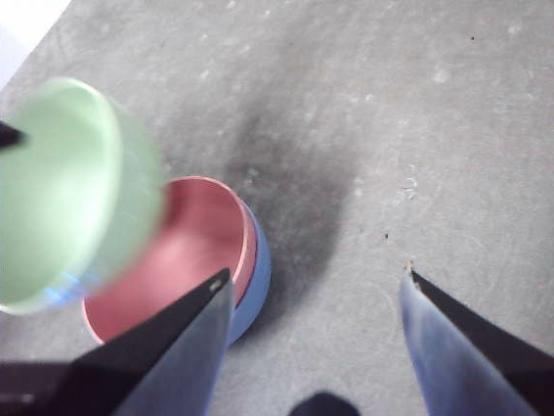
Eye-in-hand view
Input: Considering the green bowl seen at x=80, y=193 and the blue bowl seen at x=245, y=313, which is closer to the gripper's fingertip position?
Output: blue bowl
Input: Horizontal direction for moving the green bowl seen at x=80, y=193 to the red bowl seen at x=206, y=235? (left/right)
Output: right
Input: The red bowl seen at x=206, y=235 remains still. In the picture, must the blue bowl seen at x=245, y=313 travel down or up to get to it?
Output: up
